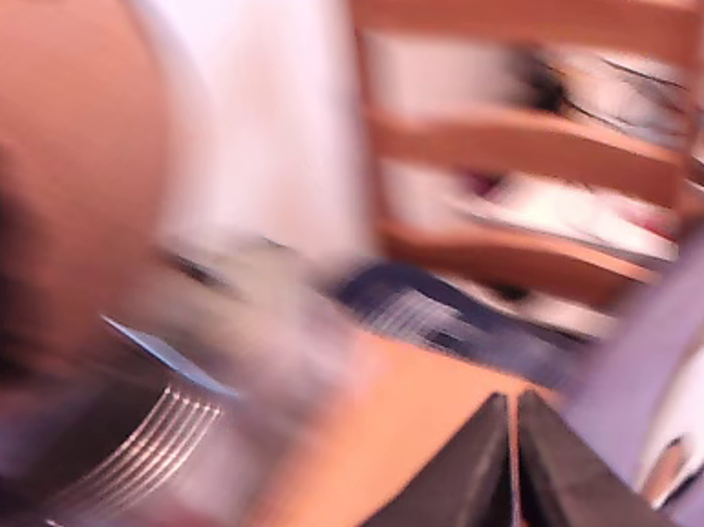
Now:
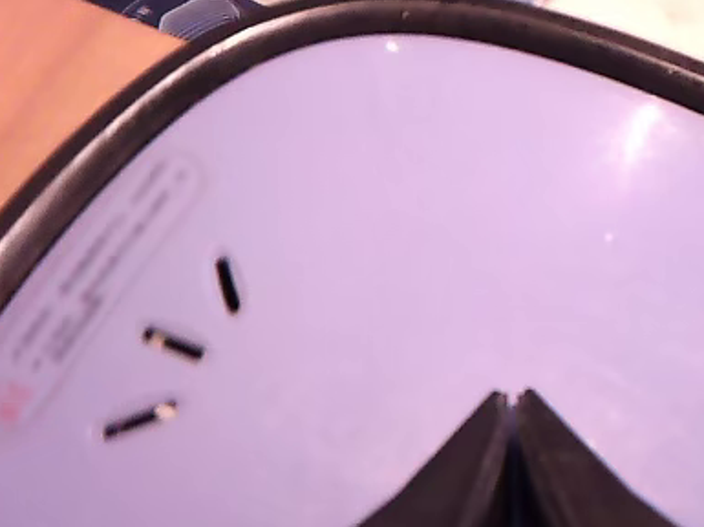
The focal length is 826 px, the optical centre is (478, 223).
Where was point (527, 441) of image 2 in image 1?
on the gripper
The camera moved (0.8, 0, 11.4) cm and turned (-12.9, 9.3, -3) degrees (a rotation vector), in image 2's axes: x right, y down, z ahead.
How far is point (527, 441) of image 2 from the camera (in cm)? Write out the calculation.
Same point in image 1: it moves with the camera, so can't triangulate
Depth: about 11.2 cm
